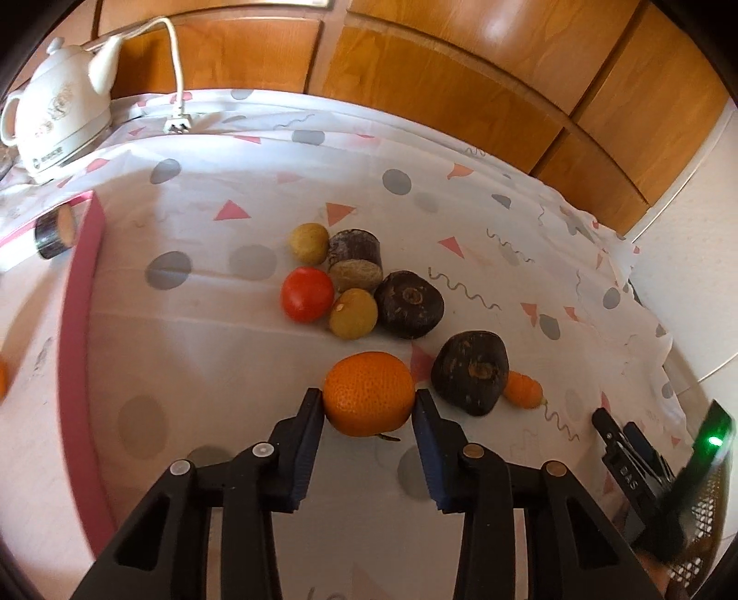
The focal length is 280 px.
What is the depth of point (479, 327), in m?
0.196
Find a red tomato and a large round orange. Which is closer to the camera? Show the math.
Red tomato: at (306, 297), depth ≈ 14.3 cm
Large round orange: at (370, 388), depth ≈ 10.3 cm
Depths: 10.3 < 14.3
Answer: large round orange
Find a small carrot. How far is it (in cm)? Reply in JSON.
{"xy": [524, 390], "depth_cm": 16.1}
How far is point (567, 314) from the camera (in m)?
0.251
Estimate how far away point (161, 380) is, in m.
0.110
